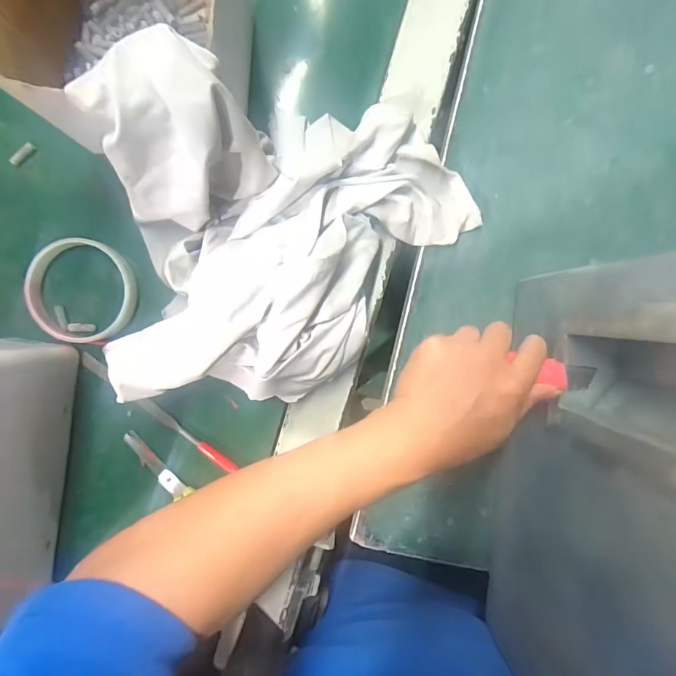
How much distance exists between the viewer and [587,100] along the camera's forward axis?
379 millimetres

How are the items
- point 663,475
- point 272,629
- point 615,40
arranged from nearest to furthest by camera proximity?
point 663,475
point 272,629
point 615,40

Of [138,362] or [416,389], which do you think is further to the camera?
[138,362]

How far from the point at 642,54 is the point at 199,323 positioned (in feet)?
1.418

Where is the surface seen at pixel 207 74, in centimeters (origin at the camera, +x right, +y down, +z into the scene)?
(-7.0, -14.2, 23.9)

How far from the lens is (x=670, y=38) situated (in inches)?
14.93

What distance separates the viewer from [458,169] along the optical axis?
14.74 inches

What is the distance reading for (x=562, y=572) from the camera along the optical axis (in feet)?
0.925

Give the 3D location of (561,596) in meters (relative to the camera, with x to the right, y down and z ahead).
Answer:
(0.141, 0.163, 0.279)

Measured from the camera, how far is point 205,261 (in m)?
0.335

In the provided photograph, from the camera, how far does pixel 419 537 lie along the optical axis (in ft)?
1.279

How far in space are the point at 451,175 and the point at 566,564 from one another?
0.970 feet

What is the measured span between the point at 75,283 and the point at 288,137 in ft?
0.688

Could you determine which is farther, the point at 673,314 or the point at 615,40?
the point at 615,40

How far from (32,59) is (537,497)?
46.5cm

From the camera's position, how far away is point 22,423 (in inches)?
12.55

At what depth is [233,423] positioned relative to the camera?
372mm

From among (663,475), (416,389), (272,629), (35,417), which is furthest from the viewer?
(35,417)

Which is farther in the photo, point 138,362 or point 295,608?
point 295,608

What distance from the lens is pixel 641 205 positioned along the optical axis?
384mm

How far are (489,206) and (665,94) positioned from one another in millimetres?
183

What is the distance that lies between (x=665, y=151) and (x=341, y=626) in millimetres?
499

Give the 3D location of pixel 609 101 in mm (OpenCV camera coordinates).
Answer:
(232, -202, 379)
